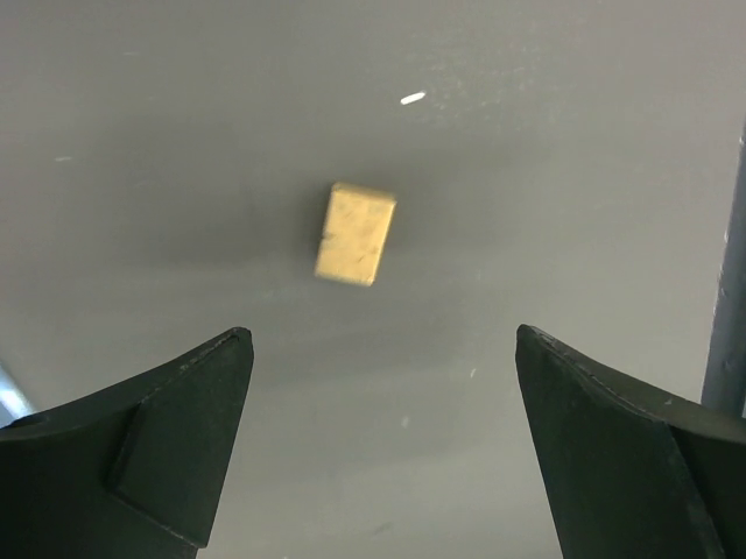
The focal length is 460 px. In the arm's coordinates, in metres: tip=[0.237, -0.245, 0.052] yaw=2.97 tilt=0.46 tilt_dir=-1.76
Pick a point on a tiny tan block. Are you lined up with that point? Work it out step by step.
Tiny tan block: at (361, 212)
Going straight down, the gripper lands at: (382, 290)
Gap right in the picture ≈ -0.007 m
Gap up in the picture ≈ 0.035 m
Picture right, in the arm's axes = (cos(yaw), sin(yaw)) = (cos(2.97), sin(2.97)) = (-0.985, 0.171)
Picture up, in the arm's axes = (-sin(yaw), cos(yaw)) = (-0.171, -0.985)
Move = gap right * picture right + gap up * picture up = -0.007 * (-0.985, 0.171) + 0.035 * (-0.171, -0.985) = (0.001, -0.036) m
Goal = tip + move = (0.237, -0.245) + (0.001, -0.036) = (0.238, -0.281) m
Length of the move = sqrt(0.001^2 + (-0.036)^2) = 0.036 m
Lined up (within 0.02 m)? 0.036 >= 0.02, so no
